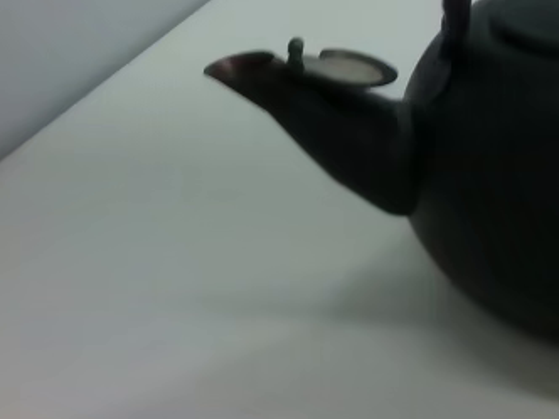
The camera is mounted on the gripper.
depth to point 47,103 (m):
0.512
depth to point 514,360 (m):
0.297
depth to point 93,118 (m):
0.501
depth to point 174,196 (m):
0.417
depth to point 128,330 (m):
0.342
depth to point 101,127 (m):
0.491
